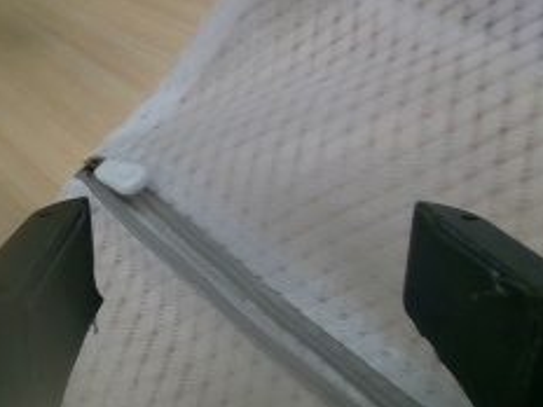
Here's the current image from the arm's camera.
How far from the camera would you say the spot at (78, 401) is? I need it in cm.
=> Approximately 14.7 centimetres.
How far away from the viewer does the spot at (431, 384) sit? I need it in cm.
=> Approximately 13.2 centimetres.
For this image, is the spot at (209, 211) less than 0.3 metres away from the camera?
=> Yep.
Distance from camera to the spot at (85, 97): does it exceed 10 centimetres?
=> Yep.
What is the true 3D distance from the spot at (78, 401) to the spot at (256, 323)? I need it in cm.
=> Approximately 5.9 centimetres.
